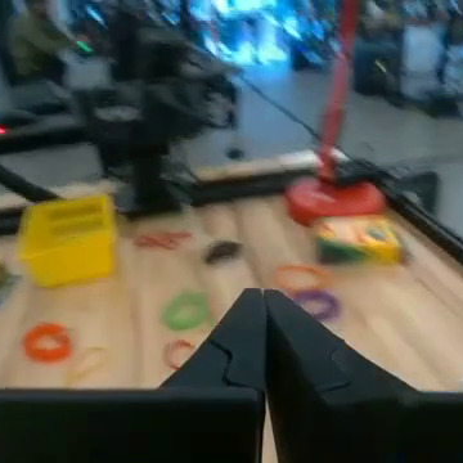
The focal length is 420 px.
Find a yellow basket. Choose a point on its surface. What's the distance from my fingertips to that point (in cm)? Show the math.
Where the fingertips would meet: pixel (268, 304), depth ~ 10.9 cm
Yellow basket: pixel (72, 256), depth ~ 51.2 cm
Forward = object depth - fingertip depth = 51.2 - 10.9 = 40.3 cm
Right of the fingertips ~ -20.2 cm
Down from the fingertips ~ 1.0 cm
Straight-line distance = sqrt(forward**2 + right**2 + down**2) = sqrt(40.3**2 + (-20.2)**2 + 1.0**2) = 45.1 cm
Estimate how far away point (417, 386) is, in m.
0.355
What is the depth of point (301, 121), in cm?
338.9
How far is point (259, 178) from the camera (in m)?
0.749
